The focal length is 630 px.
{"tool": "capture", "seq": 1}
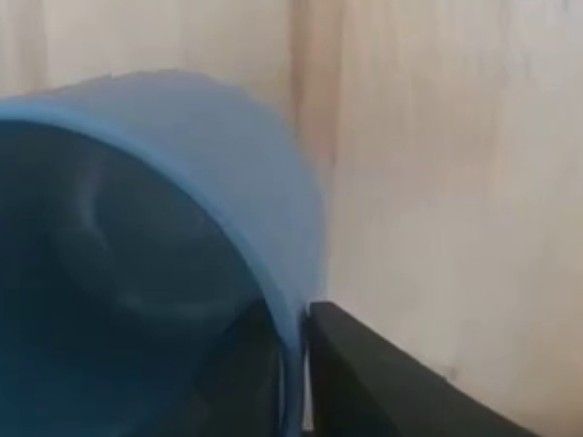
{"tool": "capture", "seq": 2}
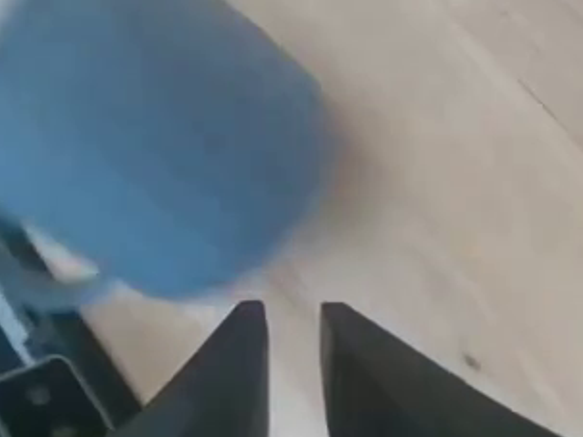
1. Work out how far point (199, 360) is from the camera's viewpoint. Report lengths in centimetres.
8.1 cm.
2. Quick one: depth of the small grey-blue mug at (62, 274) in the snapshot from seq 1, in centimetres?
15.1 cm.
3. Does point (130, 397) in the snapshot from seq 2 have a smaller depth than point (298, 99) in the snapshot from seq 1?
Nope.
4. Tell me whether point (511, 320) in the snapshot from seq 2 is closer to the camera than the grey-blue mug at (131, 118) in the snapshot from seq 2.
Nope.
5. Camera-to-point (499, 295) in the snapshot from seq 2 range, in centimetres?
19.5 cm.
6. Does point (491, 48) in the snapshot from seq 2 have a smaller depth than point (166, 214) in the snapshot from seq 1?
Nope.
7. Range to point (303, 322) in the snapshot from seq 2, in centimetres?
22.1 cm.
